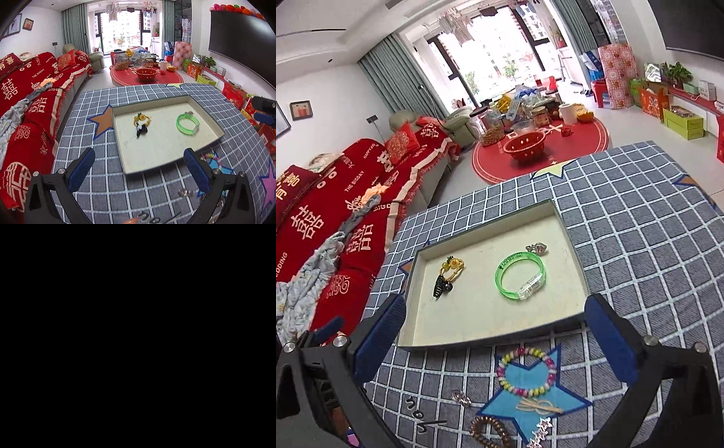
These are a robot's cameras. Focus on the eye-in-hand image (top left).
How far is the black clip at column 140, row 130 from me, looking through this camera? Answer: ~27.7 cm.
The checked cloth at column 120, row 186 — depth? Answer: ~18.2 cm.
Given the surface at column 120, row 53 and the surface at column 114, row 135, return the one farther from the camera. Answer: The surface at column 120, row 53.
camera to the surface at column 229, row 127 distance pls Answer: ~28.3 cm.
